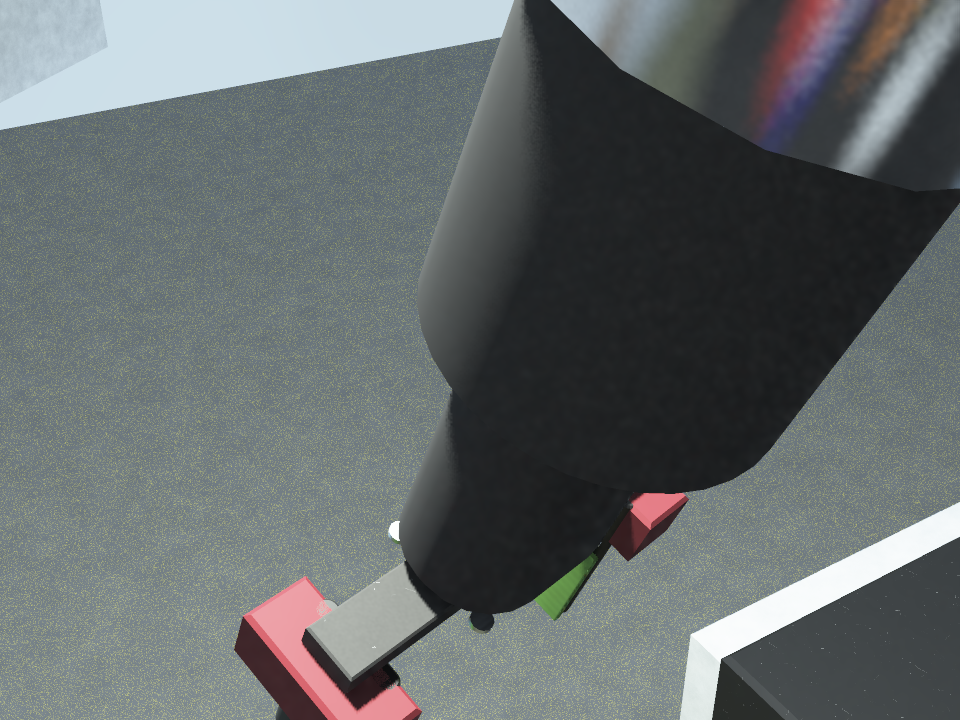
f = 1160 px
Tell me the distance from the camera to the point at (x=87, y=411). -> approx. 2.38 m
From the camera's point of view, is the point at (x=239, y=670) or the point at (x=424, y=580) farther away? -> the point at (x=239, y=670)
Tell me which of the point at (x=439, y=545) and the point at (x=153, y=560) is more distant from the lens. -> the point at (x=153, y=560)
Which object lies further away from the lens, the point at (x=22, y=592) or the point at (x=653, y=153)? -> the point at (x=22, y=592)
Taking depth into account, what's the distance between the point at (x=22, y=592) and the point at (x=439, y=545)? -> approx. 1.91 m
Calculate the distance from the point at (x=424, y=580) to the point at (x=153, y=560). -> approx. 1.88 m
